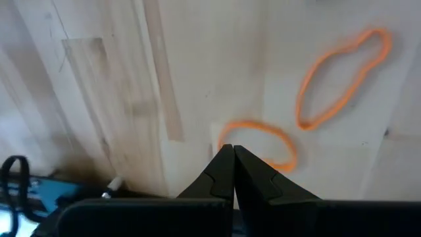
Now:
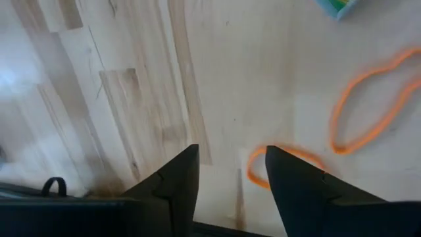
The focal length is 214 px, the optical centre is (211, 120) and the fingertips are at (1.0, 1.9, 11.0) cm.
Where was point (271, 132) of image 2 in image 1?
[241, 108]
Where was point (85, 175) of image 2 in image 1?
[51, 153]
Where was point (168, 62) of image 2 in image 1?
[137, 32]
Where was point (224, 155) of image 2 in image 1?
[196, 131]
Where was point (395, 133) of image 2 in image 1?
[354, 109]
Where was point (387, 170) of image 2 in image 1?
[345, 144]
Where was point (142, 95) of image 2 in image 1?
[110, 67]
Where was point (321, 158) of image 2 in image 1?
[288, 134]
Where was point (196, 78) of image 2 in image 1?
[167, 51]
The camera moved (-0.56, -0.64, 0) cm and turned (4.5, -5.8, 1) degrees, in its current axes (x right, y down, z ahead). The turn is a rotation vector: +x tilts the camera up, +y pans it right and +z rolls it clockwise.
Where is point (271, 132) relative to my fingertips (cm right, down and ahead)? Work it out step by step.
In image 1: (241, 108)
Lens distortion: small
Without the rotation = (241, 108) rotated by (-4.5, 5.8, -1) degrees = (263, 124)
Shift in x = 263 − 271 = -8 px, too small to triangulate
Depth by eye ≈ 17.0 cm
Right of the camera = (x − centre x) × depth / focal length = (271 − 211) × 17.0 / 214 = 4.8 cm
Down from the camera = (y − centre y) × depth / focal length = (132 − 120) × 17.0 / 214 = 1.0 cm
From the fingertips = (right, down, depth) − fingertips = (4.8, 1.0, 17.0) − (1.0, 1.9, 11.0) = (3.8, -0.9, 6.0) cm
Between the fingers? no
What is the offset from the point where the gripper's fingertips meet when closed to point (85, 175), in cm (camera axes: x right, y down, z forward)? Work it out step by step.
In image 1: (51, 153)
Lens distortion: small
Without the rotation = (51, 153) rotated by (-4.5, 5.8, -1) degrees = (81, 170)
Shift in y = 170 − 175 = -5 px, too small to triangulate
Depth by eye ≈ 28.5 cm
Right of the camera ≈ -17.0 cm
Down from the camera ≈ 7.5 cm
From the fingertips = (right, down, depth) − fingertips = (-17.0, 7.5, 28.5) − (1.0, 1.9, 11.0) = (-18.0, 5.6, 17.5) cm
Between the fingers? no
